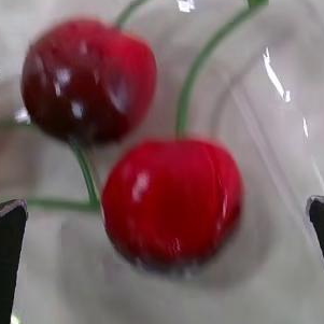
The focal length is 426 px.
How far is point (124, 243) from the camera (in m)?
0.093
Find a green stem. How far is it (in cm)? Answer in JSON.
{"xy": [191, 80], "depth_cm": 10.9}
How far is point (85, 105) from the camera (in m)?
0.096
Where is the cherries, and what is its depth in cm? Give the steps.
Location: (88, 80)
Edges: (25, 60), (149, 106)
Apparent size = √((149 − 25)² + (106 − 60)²) = 132 px
Physical size ≈ 3.1 cm
Depth = focal length × physical size ÷ apparent size = 426 × 3.1 ÷ 132 = 10.0 cm
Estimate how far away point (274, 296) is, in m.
0.104
